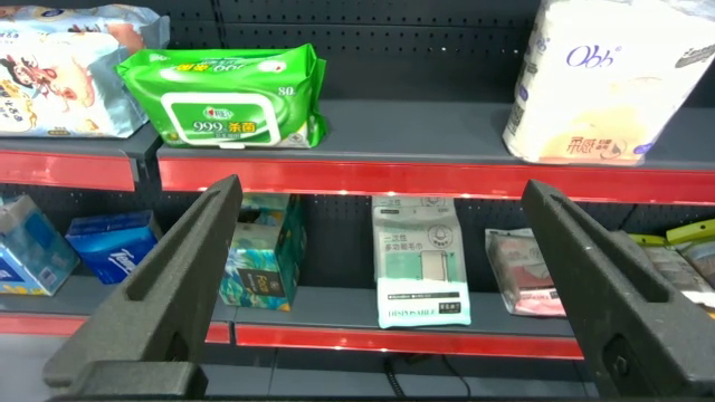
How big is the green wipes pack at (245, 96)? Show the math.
Real span ≈ 18.1 cm
Edge pixels: (138, 98), (318, 95)
Span in pixels = √((318 - 138)² + (98 - 95)²) = 180 px
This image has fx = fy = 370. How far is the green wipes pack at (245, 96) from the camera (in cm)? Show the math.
Depth = focal length × real span / span in pixels = 370 × 18.1 / 180 = 37.2 cm
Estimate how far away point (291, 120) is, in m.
0.394
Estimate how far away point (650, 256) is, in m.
0.786
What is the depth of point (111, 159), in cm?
41.6
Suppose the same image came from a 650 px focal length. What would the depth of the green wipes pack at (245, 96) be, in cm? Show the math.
Depth = focal length × real span / span in pixels = 650 × 18.1 / 180 = 65.4 cm
